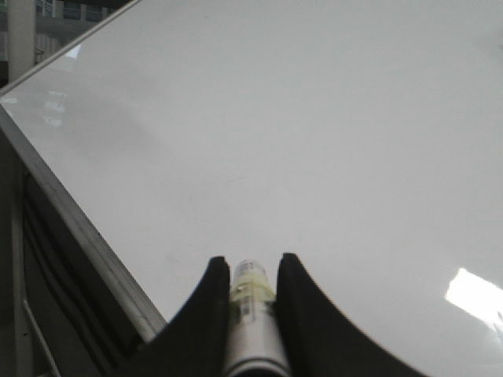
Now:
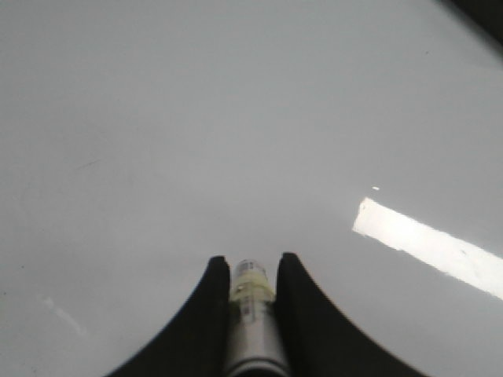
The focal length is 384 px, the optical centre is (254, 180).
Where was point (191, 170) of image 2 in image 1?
[306, 180]
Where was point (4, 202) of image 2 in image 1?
[168, 194]
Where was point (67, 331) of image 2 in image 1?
hidden
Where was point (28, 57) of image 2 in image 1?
[188, 96]
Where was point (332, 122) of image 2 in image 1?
[426, 149]
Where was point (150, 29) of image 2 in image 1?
[279, 78]
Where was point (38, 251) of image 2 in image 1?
[192, 229]
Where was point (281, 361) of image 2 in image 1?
on the gripper
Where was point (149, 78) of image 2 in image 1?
[277, 112]
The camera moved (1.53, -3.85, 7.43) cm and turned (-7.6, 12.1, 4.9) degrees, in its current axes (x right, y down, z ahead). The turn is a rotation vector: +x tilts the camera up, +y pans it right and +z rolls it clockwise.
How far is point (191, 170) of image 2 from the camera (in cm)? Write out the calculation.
In image 1: (306, 180)
Lens distortion: small
Corrected for the turn = (306, 180) rotated by (7.6, -12.1, -4.9) degrees = (222, 128)
Disparity in y = 128 - 170 = -42 px
Pixels from centre = 128 - 180 = -52 px
Depth = (focal length × move down - pixels from centre × move ahead) / disparity = (384 × (-3.85) - (-52) × 7.43) / (-42) = (-1478.4 - (-386.36)) / (-42) = -1092.04 / (-42) = 26.0 cm
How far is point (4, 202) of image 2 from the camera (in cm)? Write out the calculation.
In image 1: (168, 194)
Lens distortion: small
Corrected for the turn = (168, 194) rotated by (7.6, -12.1, -4.9) degrees = (76, 154)
Disparity in x = 76 - 4 = 72 px
Pixels from centre = 76 - 254 = -178 px
Depth = (focal length × move right - pixels from centre × move ahead) / disparity = (384 × 1.53 - (-178) × 7.43) / 72 = (587.52 - (-1322.54)) / 72 = 1910.06 / 72 = 26.5 cm
